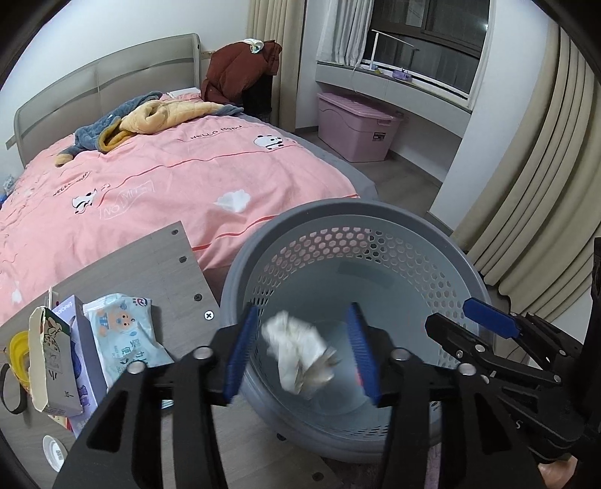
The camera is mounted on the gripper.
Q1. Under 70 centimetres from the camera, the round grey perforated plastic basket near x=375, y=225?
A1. yes

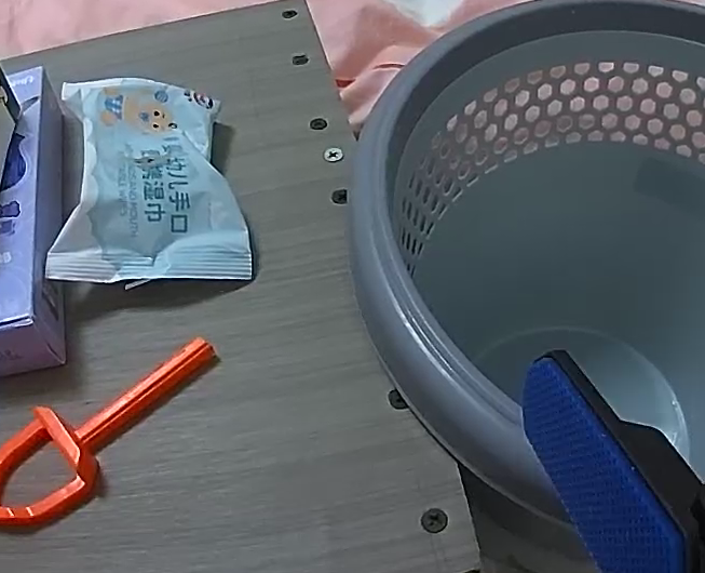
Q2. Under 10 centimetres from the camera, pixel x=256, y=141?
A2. no

